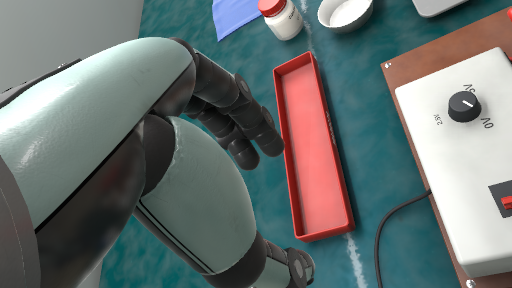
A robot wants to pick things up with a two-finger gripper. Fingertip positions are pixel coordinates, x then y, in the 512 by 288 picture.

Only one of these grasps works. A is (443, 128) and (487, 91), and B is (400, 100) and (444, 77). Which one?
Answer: A

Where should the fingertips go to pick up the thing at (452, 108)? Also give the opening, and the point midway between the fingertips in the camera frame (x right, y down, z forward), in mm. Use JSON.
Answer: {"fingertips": [[437, 115], [491, 103]], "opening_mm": 52, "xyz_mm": [224, -37, 389]}

